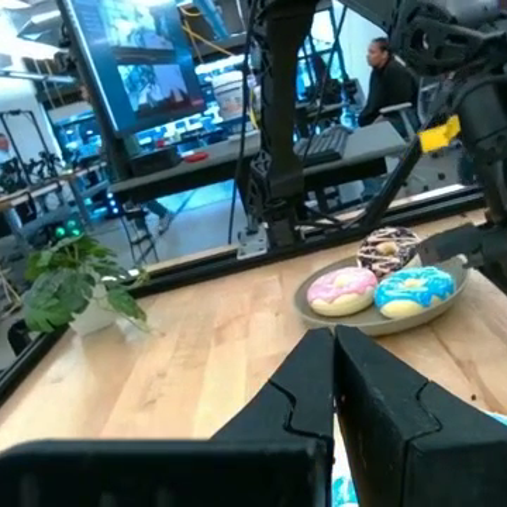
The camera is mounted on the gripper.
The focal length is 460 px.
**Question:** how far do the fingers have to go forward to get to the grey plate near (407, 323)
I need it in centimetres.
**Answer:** 29.9

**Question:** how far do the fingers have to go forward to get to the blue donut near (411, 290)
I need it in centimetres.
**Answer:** 32.6

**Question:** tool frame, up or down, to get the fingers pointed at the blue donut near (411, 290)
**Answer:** down

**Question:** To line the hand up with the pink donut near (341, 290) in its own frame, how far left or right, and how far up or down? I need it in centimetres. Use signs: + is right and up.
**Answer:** 5.1, -15.4

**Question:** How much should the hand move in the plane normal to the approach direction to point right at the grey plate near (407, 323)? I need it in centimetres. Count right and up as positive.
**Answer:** 10.8, -15.5

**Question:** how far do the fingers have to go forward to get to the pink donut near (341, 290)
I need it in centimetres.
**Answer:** 37.3

